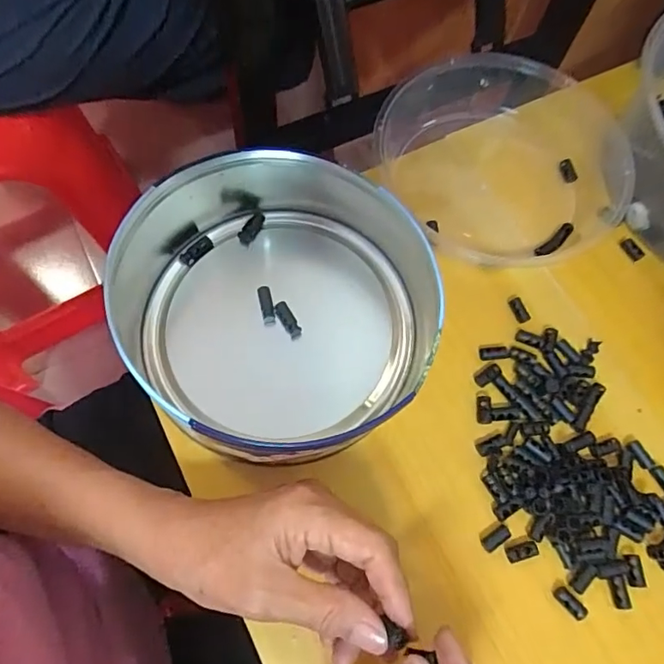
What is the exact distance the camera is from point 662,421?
0.345m

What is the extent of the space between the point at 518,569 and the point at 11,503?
0.297 meters

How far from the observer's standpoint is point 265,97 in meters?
0.688

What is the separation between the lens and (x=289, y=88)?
2.218ft

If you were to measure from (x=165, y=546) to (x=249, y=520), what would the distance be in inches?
1.87

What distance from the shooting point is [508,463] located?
32.3cm

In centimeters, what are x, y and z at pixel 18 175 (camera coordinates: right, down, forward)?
(-35.5, -17.7, 56.4)

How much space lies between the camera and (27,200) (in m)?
0.951

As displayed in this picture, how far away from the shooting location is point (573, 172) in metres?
0.408

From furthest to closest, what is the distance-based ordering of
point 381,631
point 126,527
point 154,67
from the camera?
point 154,67 > point 126,527 > point 381,631

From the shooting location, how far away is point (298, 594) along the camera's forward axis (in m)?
0.238

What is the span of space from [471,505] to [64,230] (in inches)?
37.31

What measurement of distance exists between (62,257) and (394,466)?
904mm

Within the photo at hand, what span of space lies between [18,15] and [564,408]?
55.5cm

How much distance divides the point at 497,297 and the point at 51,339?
27.44 inches

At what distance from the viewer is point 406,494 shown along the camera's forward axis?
321 millimetres

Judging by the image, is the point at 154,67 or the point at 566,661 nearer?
the point at 566,661

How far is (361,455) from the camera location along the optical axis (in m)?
0.326

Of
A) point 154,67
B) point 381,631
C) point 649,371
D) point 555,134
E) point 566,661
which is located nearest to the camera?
point 381,631

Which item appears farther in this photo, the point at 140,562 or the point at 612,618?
the point at 612,618

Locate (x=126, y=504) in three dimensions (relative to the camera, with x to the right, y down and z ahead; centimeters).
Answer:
(-10.9, 9.1, 26.4)

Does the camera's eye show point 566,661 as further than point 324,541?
Yes

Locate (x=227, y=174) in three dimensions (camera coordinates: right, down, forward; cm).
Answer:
(-7.0, -10.6, 33.6)
